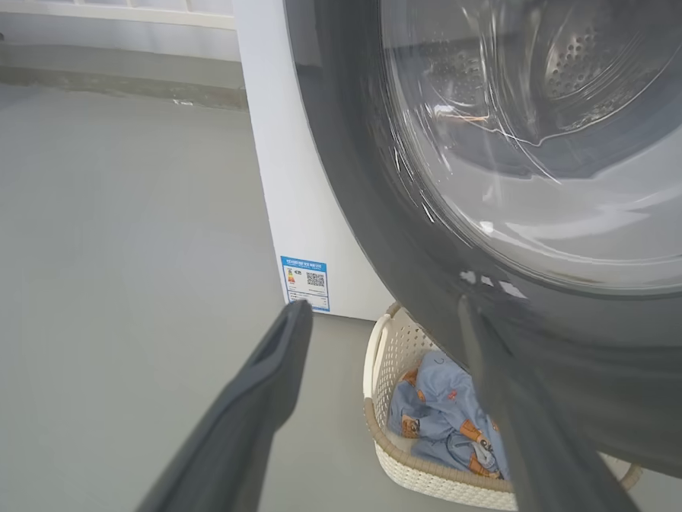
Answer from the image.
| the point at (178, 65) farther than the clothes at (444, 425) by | 781 mm |
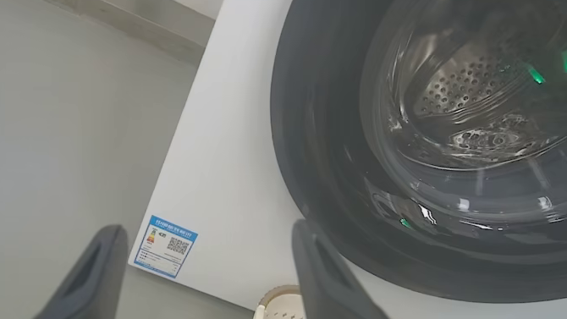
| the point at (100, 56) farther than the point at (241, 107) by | 532 mm |
